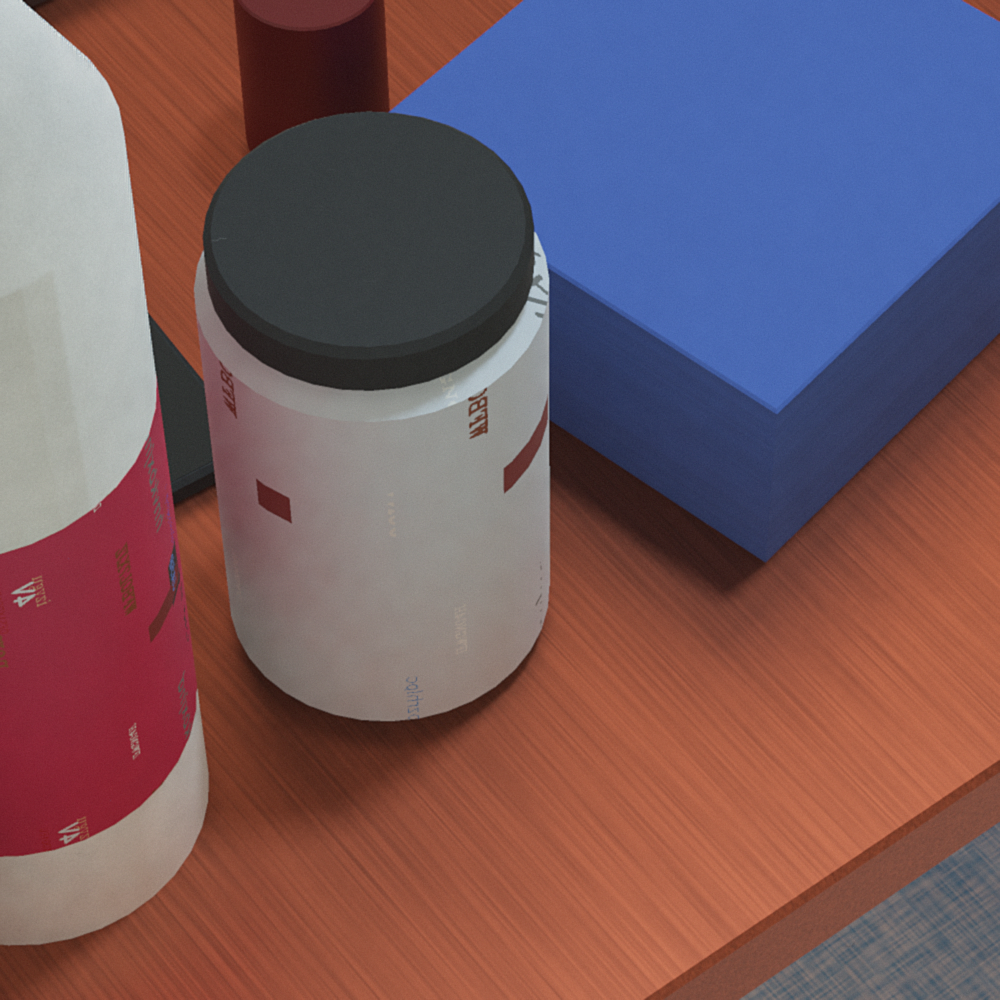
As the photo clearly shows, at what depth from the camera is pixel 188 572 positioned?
0.969 m

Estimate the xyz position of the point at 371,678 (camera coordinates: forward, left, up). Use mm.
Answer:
(918, 32, -44)

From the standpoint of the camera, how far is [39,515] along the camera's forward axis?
77.5cm

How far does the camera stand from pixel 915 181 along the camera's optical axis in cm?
96.6

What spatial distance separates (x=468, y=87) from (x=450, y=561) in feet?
0.528

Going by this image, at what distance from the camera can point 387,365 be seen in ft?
2.716

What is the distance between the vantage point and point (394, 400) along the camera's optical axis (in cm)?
83.8

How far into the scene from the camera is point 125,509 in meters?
0.799

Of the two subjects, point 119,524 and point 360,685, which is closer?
point 119,524

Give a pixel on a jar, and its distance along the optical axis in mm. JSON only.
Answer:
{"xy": [378, 412], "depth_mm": 838}

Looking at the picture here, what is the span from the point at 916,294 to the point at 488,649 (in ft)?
0.473

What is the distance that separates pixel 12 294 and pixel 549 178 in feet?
0.892

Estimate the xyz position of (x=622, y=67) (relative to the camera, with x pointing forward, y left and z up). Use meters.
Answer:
(0.992, -0.033, 0.116)

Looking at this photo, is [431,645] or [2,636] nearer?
[2,636]

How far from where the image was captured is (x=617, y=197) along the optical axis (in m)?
0.963

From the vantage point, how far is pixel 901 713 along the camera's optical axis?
0.939 m

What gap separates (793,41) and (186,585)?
219 mm

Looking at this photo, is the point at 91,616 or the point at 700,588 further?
the point at 700,588
